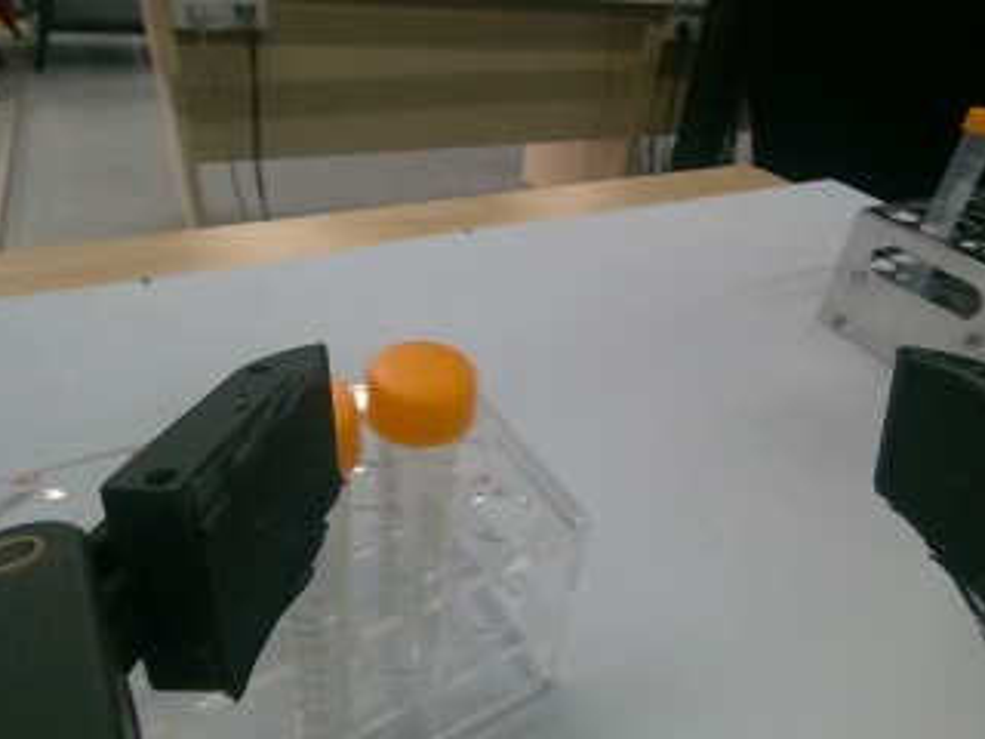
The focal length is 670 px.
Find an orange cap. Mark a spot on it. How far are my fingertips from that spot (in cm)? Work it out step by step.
Where the fingertips would meet: at (594, 412), depth ≈ 11.4 cm
Orange cap: at (417, 374), depth ≈ 12.6 cm
Forward = object depth - fingertip depth = 12.6 - 11.4 = 1.2 cm
Right of the fingertips ≈ -3.2 cm
Down from the fingertips ≈ -0.6 cm
Total distance = √(forward² + right² + down²) = √(1.2² + (-3.2)² + (-0.6)²) = 3.5 cm
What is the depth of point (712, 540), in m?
0.261
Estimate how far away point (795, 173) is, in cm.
144.2
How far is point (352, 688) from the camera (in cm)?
16.2
